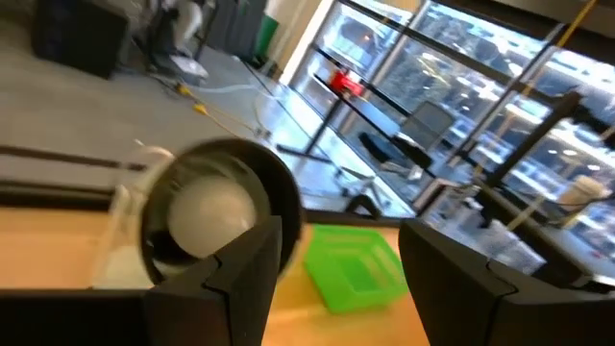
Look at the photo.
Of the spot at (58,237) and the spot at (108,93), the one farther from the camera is the spot at (108,93).
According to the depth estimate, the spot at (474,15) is 328 centimetres from the camera.
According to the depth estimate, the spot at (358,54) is 430 centimetres from the camera.
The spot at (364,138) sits 295 centimetres from the camera.
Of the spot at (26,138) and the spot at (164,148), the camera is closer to the spot at (26,138).
